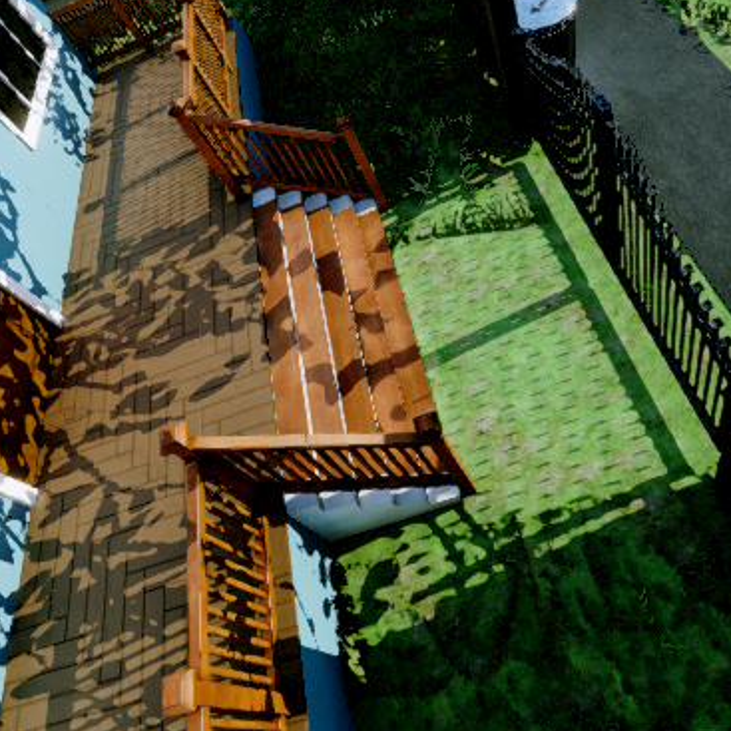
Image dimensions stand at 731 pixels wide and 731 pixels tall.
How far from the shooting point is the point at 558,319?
508cm

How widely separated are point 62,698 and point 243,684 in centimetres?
121

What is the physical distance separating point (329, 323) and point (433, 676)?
98.0 inches

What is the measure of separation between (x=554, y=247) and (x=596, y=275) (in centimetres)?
44

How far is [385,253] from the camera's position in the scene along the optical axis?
5.71 m

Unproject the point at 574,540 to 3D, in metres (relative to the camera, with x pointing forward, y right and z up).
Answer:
(4.37, 1.33, -1.07)

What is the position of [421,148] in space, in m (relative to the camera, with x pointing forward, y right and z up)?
(6.38, 0.58, 2.29)

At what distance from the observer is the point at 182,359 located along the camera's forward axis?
5.07 m

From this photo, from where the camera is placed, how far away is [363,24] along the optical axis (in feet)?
25.3

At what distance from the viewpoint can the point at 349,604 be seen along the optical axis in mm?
4570

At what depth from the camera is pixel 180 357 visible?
5.09 meters

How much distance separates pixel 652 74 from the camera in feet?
19.4

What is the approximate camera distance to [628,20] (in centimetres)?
633

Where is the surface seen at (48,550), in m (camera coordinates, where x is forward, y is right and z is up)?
(4.68, -2.22, -1.24)

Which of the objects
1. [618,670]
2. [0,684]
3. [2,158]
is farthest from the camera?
[2,158]

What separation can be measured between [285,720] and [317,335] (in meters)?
2.44

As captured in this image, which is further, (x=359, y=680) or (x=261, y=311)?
(x=261, y=311)

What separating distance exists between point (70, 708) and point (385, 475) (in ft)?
7.55

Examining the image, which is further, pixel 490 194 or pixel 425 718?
pixel 490 194

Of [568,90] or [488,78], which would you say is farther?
[488,78]

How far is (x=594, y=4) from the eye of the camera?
6607 millimetres

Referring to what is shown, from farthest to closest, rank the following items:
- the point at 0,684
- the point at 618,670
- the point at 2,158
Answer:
the point at 2,158 > the point at 0,684 > the point at 618,670

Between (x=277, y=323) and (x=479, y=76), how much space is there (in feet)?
12.4
